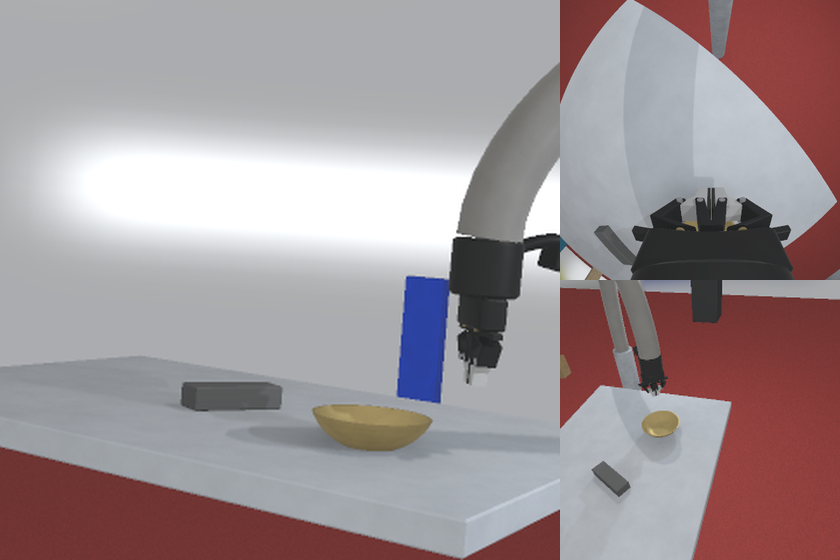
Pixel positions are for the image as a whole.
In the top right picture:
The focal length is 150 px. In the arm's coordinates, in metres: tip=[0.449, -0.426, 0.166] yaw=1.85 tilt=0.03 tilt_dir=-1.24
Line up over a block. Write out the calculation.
Block: at (615, 245)
Spot straight below the gripper: (712, 165)
Offset right in the picture ≈ -0.206 m
Offset up in the picture ≈ -0.190 m
Picture right, in the arm's axes = (cos(yaw), sin(yaw)) = (cos(1.85), sin(1.85)) = (-0.276, 0.961)
Picture up, in the arm's axes = (-sin(yaw), cos(yaw)) = (-0.961, -0.276)
Move = offset right × picture right + offset up × picture up = -0.206 × (-0.276, 0.961) + (-0.190) × (-0.961, -0.276) = (0.239, -0.146) m
New position = tip + move = (0.449, -0.426) + (0.239, -0.146) = (0.688, -0.572) m
Distance to move = √(0.239² + (-0.146)²) = 0.280 m
Lined up before the move (within 0.02 m)? 0.280 ≥ 0.02, so no
